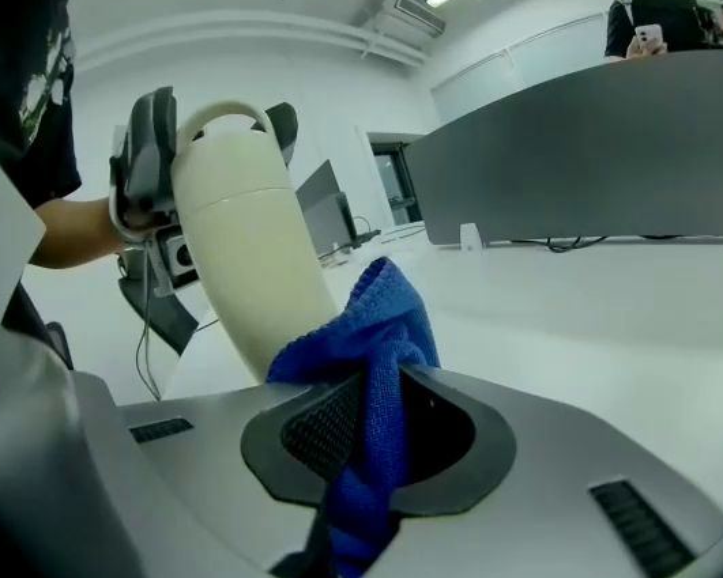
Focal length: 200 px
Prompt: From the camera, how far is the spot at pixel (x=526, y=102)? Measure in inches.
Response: 6.7 inches

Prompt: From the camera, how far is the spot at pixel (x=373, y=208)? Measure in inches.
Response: 79.7 inches

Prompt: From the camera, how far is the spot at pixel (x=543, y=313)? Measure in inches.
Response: 6.0 inches

